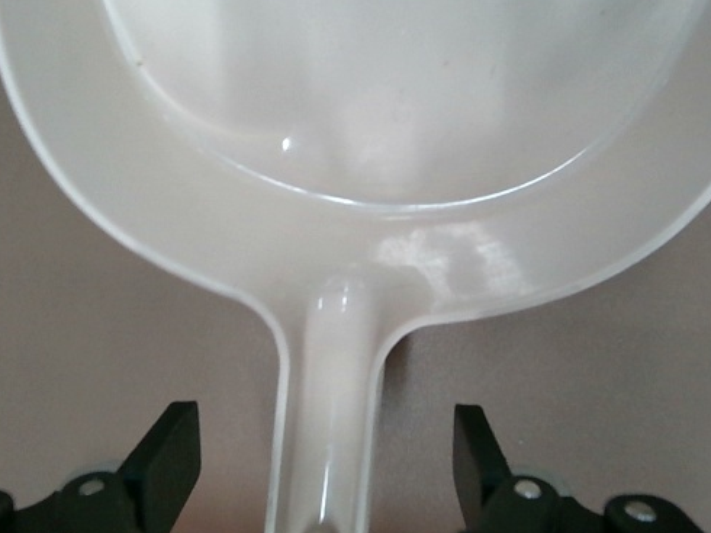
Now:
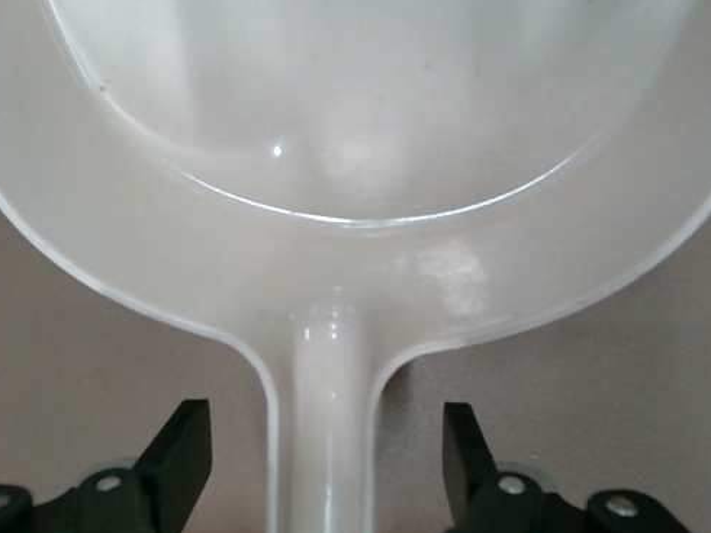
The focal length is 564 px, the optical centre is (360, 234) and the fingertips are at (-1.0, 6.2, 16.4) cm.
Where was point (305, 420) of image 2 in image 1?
[311, 385]
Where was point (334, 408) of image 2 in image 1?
[339, 375]
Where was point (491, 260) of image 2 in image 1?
[493, 249]
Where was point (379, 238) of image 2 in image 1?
[391, 222]
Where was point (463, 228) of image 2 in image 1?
[470, 217]
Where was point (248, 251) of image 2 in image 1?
[266, 227]
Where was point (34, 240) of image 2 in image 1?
[75, 198]
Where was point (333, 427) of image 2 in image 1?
[337, 393]
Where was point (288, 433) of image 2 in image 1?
[295, 395]
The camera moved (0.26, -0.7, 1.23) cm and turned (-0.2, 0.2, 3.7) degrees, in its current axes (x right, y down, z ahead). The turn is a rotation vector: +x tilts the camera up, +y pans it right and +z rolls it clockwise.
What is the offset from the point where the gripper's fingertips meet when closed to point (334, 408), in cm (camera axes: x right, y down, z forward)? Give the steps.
Match in image 1: (339, 375)
Lens distortion: small
Corrected for the turn = (339, 375) rotated by (0.2, -0.2, -3.7) degrees = (346, 374)
Parallax in y = 374 - 408 = -34 px
Pixels from centre = 374 - 234 = 140 px
Depth = (focal length * move down - pixels from centre * move ahead) / parallax = (564 * (-0.7) - 140 * 1.23) / (-34) = (-394.8 - 172.2) / (-34) = -567 / (-34) = 16.7 cm
Right of the camera = (x - centre x) * depth / focal length = (334 - 360) * 16.7 / 564 = -0.8 cm
Down from the camera = (y - centre y) * depth / focal length = (408 - 234) * 16.7 / 564 = 5.2 cm
From the fingertips = (right, down, depth) - fingertips = (-0.8, 5.2, 16.7) - (-1.0, 6.2, 16.4) = (0.2, -1.0, 0.3) cm
Between the fingers? maybe
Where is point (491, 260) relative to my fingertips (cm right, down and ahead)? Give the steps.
Match in image 1: (493, 249)
Lens distortion: small
Corrected for the turn = (493, 249) rotated by (0.2, -0.2, -3.7) degrees = (492, 238)
Parallax in y = 238 - 260 = -22 px
Pixels from centre = 238 - 234 = 4 px
Depth = (focal length * move down - pixels from centre * move ahead) / parallax = (564 * (-0.7) - 4 * 1.23) / (-22) = (-394.8 - 4.92) / (-22) = -399.72 / (-22) = 18.2 cm
Right of the camera = (x - centre x) * depth / focal length = (491 - 360) * 18.2 / 564 = 4.2 cm
Down from the camera = (y - centre y) * depth / focal length = (260 - 234) * 18.2 / 564 = 0.8 cm
From the fingertips = (right, down, depth) - fingertips = (4.2, 0.8, 18.2) - (-1.0, 6.2, 16.4) = (5.2, -5.4, 1.8) cm
Between the fingers? no
